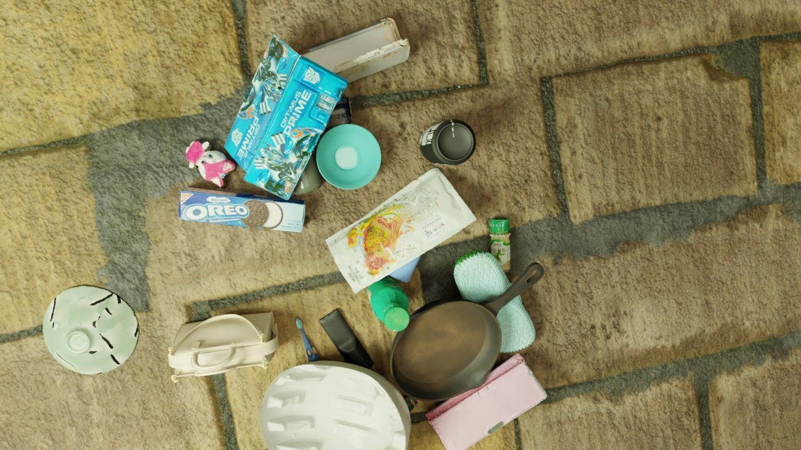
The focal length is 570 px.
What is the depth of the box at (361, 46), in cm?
106.4
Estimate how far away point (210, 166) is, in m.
1.036
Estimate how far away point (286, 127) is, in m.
0.971
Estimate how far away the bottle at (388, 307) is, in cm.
105.9
